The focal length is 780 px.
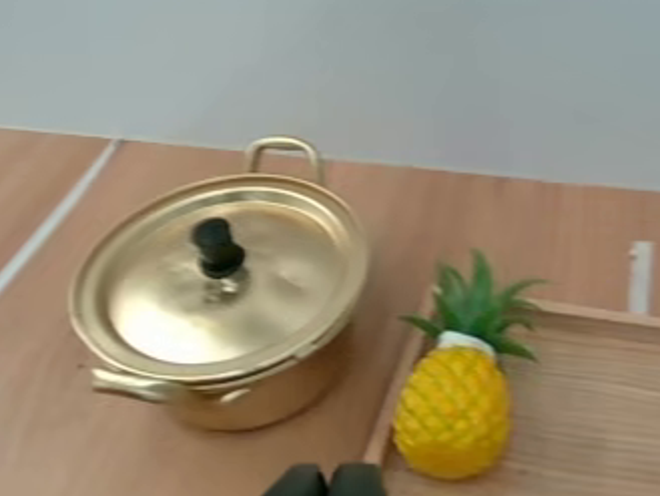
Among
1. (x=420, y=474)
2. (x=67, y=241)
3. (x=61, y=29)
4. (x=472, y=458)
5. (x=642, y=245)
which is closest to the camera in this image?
(x=472, y=458)

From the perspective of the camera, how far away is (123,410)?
0.49m

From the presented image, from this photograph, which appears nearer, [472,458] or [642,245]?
[472,458]

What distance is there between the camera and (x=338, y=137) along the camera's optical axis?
650 mm

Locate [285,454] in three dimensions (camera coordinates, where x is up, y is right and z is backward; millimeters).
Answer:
(-120, -25, -449)

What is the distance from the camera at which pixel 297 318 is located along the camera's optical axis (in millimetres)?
431

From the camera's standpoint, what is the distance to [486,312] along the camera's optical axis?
0.43 meters

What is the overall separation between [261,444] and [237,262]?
0.11 meters

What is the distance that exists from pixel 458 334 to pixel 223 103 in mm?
347

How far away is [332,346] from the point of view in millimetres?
452

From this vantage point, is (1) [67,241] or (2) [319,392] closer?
(2) [319,392]

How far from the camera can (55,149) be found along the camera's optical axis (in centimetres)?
74.5

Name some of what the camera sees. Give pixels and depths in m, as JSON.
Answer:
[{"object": "pineapple", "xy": [456, 408], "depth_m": 0.376}]

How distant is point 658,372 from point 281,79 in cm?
36.8

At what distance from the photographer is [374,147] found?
2.101ft

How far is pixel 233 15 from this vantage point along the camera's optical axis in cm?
61.4

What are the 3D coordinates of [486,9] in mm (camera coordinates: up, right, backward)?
(159, 105, -516)

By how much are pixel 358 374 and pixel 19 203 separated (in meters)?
0.36
